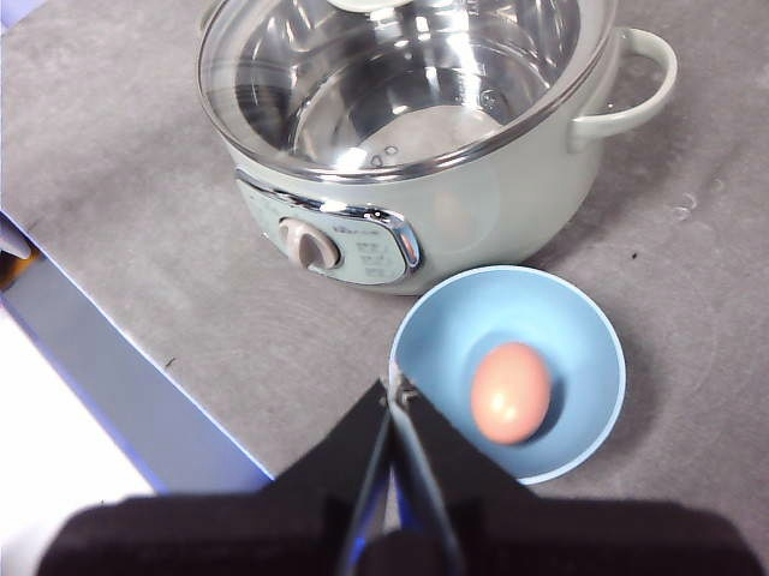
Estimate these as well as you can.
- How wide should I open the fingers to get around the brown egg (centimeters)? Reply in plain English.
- Something like 4.3 cm.
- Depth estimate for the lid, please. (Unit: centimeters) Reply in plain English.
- Maybe 43.2 cm.
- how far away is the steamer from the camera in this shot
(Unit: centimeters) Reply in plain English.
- 28.3 cm from the camera.
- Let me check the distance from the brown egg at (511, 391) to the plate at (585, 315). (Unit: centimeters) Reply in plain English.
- About 5.9 cm, straight-line.
